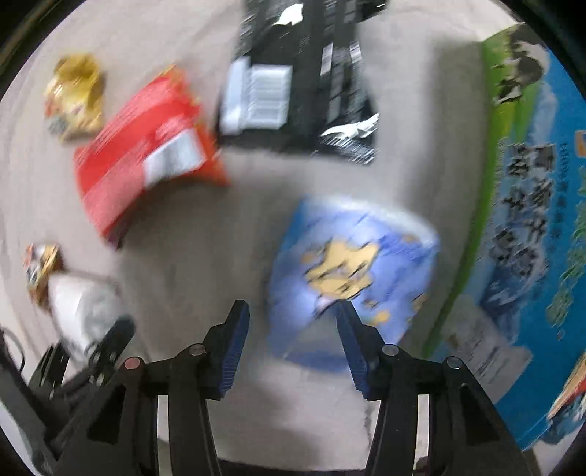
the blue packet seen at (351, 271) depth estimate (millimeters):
119
